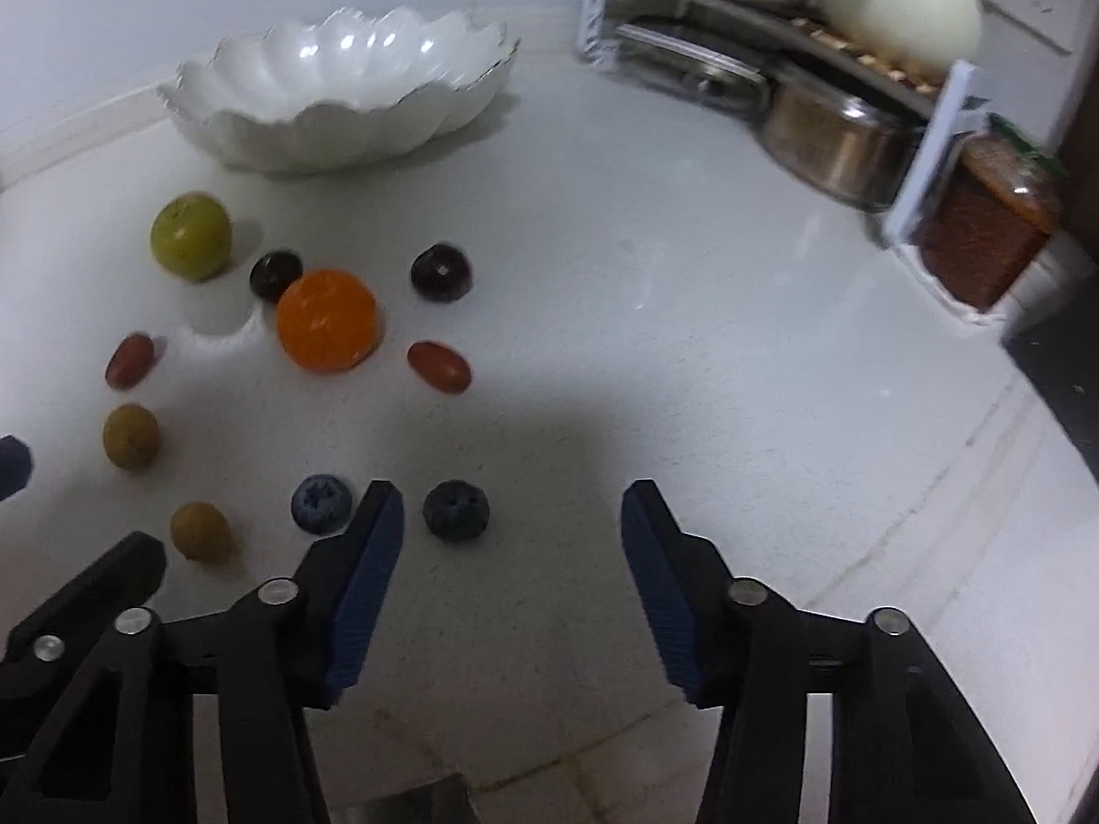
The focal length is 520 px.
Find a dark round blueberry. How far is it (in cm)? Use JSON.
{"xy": [455, 508], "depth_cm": 16.9}
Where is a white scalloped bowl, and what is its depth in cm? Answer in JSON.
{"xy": [389, 67], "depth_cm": 43.6}
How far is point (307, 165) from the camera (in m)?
0.305
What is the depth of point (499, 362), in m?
0.230
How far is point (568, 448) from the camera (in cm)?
20.3
